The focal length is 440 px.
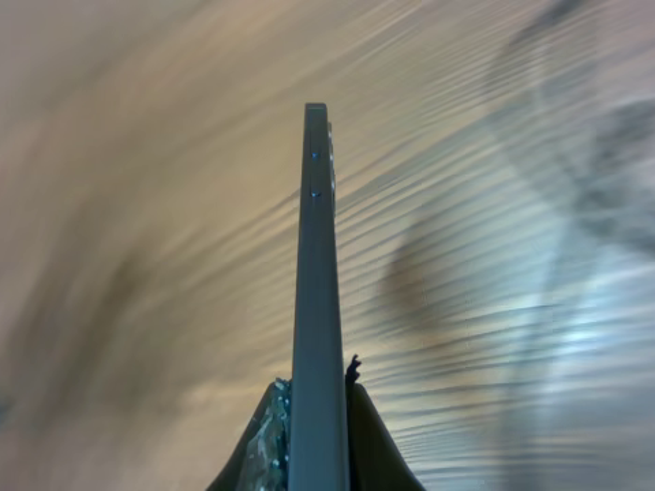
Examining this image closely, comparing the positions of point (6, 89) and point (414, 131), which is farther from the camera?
point (6, 89)

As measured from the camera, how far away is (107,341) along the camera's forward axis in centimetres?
37.4

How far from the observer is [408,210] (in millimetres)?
279

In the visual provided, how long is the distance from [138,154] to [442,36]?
0.977 feet

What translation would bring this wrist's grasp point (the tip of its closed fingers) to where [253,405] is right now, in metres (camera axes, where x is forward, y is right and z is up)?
(0.196, -0.049, -0.071)

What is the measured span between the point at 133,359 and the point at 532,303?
29.7 centimetres

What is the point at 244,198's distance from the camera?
1.138 ft

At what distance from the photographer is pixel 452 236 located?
0.261 meters

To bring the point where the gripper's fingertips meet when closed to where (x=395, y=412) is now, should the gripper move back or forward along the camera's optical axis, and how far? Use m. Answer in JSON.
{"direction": "forward", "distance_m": 0.152}

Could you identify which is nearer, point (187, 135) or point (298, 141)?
point (298, 141)

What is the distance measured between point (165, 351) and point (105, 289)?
100 millimetres

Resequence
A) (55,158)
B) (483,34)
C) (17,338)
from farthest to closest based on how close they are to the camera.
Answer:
(55,158) > (17,338) > (483,34)

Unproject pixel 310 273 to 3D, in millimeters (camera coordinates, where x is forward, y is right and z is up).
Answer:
(96, -4, -6)

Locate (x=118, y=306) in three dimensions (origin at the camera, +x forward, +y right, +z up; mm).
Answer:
(380, -180, -52)

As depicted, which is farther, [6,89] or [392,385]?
[6,89]

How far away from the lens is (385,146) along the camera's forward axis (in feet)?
0.986

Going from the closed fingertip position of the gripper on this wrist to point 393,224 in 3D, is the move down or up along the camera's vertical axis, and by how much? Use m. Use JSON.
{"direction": "up", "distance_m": 0.048}

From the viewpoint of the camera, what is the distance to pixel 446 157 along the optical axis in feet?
0.908

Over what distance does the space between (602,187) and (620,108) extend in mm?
47

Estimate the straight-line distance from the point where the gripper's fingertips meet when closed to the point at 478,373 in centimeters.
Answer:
16.3

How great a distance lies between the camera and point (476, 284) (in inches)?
9.71

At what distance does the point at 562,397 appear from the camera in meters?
0.213

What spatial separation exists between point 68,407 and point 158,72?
0.328 metres

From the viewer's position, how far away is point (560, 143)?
0.246m

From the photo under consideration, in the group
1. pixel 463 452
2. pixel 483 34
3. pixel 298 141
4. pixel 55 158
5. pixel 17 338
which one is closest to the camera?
pixel 463 452

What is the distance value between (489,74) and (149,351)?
317mm

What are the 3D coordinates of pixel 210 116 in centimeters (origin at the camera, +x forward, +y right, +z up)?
(39.5, -10.4, 11.5)
